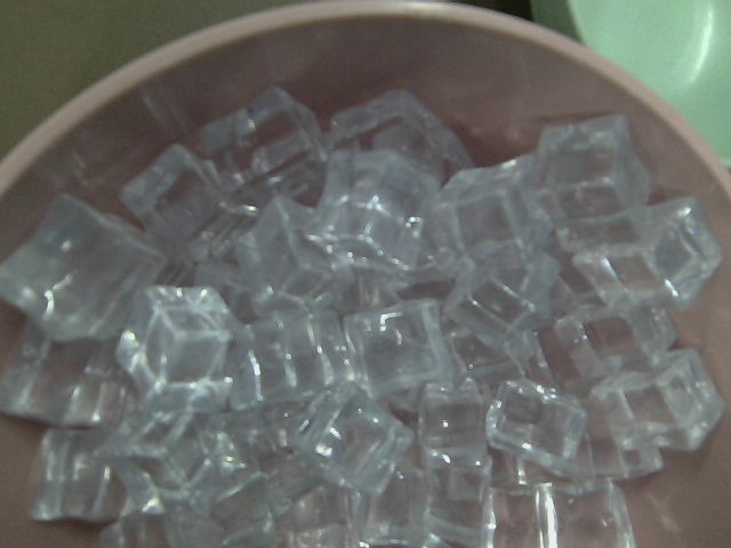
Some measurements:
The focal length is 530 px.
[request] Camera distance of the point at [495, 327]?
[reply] 15.0 centimeters
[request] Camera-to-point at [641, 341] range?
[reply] 14.3 centimeters
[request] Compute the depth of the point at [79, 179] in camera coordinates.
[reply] 10.7 centimeters
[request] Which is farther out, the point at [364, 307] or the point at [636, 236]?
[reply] the point at [364, 307]
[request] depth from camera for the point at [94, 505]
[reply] 12.9 centimeters
